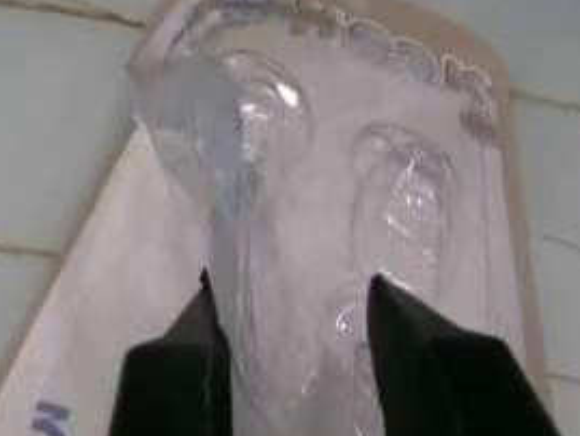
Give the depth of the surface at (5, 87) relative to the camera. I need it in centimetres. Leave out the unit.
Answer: 18.7
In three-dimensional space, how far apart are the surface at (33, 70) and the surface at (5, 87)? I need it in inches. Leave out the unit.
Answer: 0.4
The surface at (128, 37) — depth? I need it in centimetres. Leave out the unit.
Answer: 21.4
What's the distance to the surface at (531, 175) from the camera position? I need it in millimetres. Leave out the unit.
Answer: 200
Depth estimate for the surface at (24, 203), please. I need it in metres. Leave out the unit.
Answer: 0.159
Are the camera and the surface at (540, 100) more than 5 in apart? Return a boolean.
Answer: True
